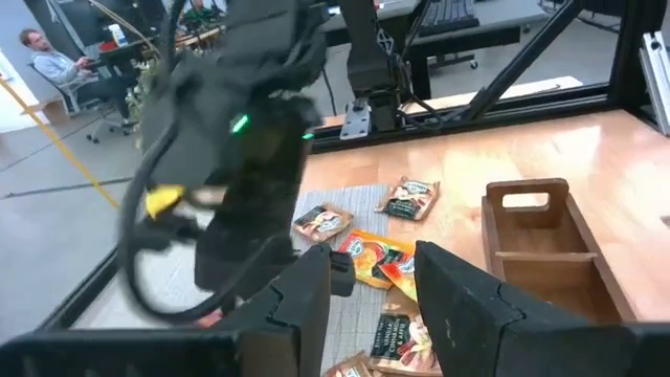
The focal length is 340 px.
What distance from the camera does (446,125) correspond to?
55.9 cm

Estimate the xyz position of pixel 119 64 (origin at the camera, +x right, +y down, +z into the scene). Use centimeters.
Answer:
(-256.9, -150.7, 395.8)

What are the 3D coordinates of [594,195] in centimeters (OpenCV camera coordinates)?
(28.5, 0.3, 37.3)

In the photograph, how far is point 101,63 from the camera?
393.4 centimetres

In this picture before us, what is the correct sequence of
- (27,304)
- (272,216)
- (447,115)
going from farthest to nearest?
(27,304)
(447,115)
(272,216)

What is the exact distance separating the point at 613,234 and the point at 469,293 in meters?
0.350

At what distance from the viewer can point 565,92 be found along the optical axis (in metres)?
0.554

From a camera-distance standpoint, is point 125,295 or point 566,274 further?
point 125,295

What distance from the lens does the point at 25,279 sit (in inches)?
80.32

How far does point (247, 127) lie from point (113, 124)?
5.206m

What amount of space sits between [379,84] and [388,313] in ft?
1.229

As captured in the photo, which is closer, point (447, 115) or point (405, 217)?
point (405, 217)

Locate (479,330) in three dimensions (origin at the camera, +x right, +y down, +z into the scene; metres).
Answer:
(0.027, 0.027, 0.065)

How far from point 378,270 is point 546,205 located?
17.7cm

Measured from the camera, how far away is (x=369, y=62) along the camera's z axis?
52.1cm

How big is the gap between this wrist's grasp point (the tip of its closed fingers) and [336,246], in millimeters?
290

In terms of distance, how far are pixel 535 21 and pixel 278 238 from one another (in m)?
0.952

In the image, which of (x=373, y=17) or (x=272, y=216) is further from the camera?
(x=373, y=17)

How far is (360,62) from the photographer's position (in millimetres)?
524

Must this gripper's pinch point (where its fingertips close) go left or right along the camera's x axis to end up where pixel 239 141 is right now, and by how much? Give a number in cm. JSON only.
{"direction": "left", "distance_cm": 6.6}

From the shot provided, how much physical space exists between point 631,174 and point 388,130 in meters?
0.330

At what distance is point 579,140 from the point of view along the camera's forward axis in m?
0.466

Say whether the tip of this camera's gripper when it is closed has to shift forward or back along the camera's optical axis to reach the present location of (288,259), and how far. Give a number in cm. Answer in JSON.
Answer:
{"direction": "forward", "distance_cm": 11.9}

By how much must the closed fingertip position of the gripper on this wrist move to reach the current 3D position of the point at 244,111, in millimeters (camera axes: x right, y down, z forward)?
(-63, -65, 83)

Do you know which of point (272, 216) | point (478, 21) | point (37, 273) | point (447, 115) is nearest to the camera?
point (272, 216)

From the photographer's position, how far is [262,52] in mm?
224

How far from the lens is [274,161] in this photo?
229 millimetres
